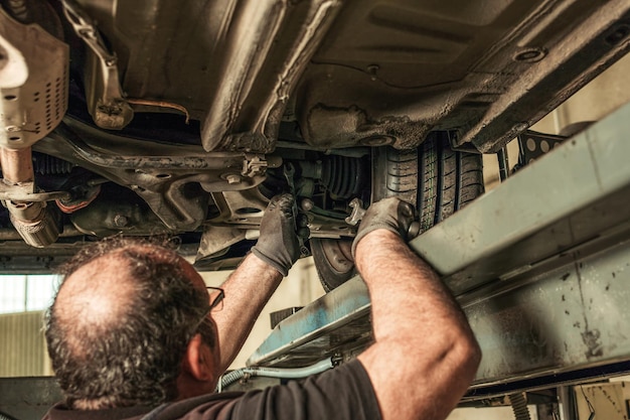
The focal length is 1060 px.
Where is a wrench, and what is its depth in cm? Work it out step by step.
Location: (295, 205)
Edges: (287, 162), (303, 256)
Span in pixels = √((303 − 287)² + (256 − 162)²) = 95 px
True span ≈ 18.9 cm
Distance = focal length × true span / span in pixels = 1060 × 18.9 / 95 = 210.9 cm
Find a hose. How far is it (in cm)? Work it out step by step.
Location: (275, 373)
Edges: (217, 385), (332, 364)
Span in pixels = √((332 − 217)² + (385 − 364)²) = 117 px
True span ≈ 27.3 cm
Distance = focal length × true span / span in pixels = 1060 × 27.3 / 117 = 247.3 cm
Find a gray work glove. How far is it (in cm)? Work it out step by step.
Location: (278, 235)
Edges: (278, 270), (280, 195)
Span in pixels = √((280 − 278)² + (270 − 195)²) = 75 px
True span ≈ 14.5 cm
Distance = focal length × true span / span in pixels = 1060 × 14.5 / 75 = 204.9 cm
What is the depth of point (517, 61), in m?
1.797
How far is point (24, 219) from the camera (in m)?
2.075
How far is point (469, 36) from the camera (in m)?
1.732
